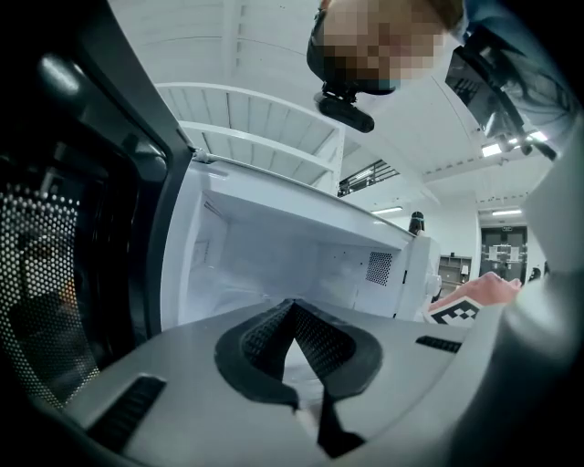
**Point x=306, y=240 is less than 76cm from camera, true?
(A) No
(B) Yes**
(B) Yes

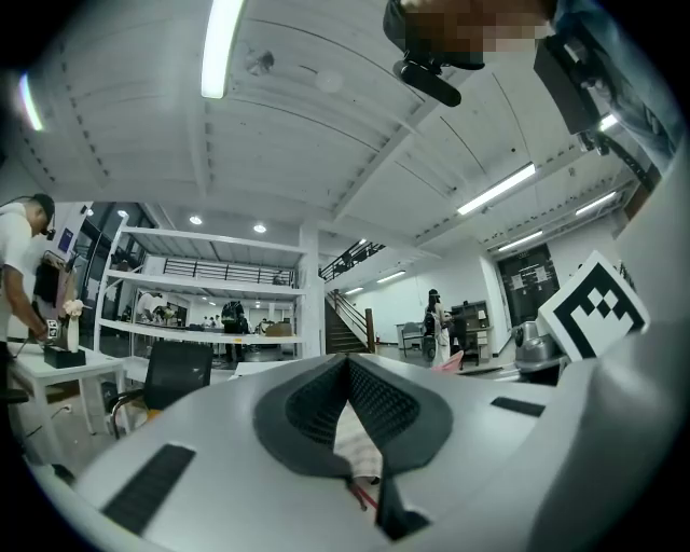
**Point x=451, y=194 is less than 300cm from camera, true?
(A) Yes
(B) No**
(A) Yes

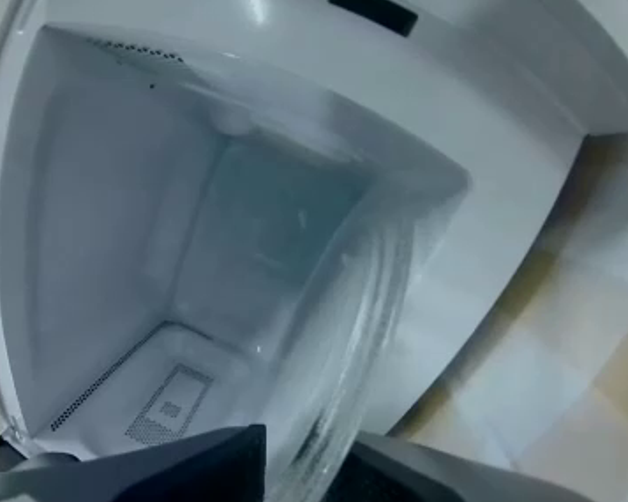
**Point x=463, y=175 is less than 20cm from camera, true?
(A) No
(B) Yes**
(B) Yes

